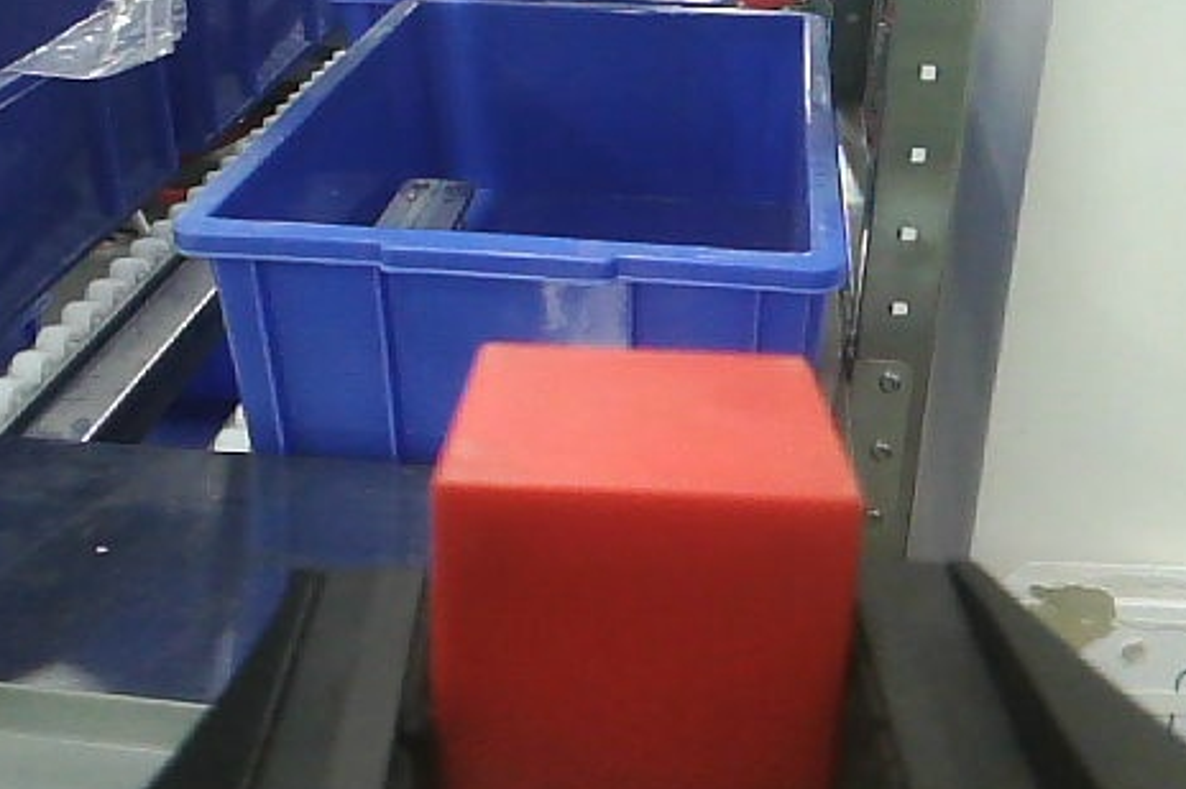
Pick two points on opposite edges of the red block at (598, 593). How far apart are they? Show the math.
True size ≈ 3.2 cm
Endpoints: (434, 588), (853, 603)
Apparent size = √((853 - 434)² + (603 - 588)²) = 419 px
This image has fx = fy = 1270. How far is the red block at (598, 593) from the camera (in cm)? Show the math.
Depth = focal length · true size / apparent size = 1270 · 3.2 / 419 = 9.7 cm
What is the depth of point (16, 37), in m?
1.076
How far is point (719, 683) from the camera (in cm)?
9.9
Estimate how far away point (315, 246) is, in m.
0.634
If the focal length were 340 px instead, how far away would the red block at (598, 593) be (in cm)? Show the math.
Depth = focal length · true size / apparent size = 340 · 3.2 / 419 = 2.6 cm
